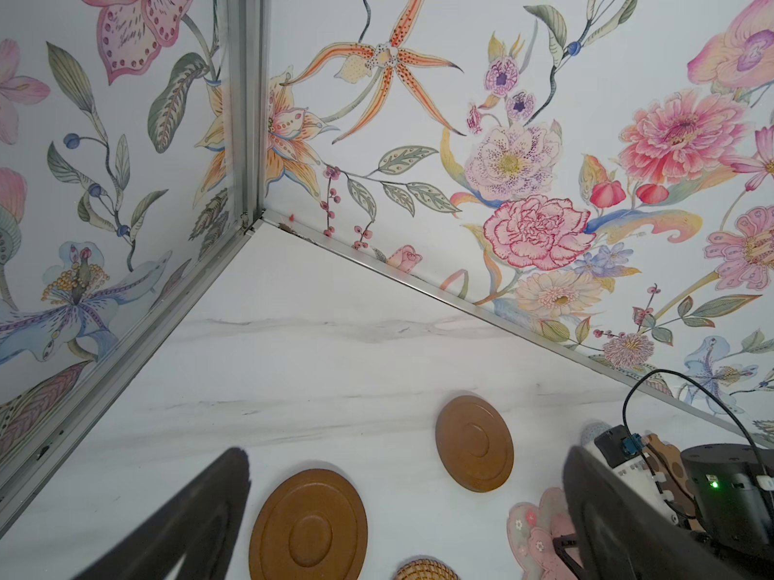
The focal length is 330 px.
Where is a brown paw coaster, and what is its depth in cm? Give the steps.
Position in the image: (309, 530)
Endpoints: (255, 524), (366, 524)
Size in the image = 366 - 255 = 111 px
Actual size ≈ 10.6 cm
Distance = focal length · actual size / size in the image = 330 · 10.6 / 111 = 31.5 cm
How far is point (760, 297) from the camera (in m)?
0.497
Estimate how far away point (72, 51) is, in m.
0.235
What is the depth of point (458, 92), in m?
0.399
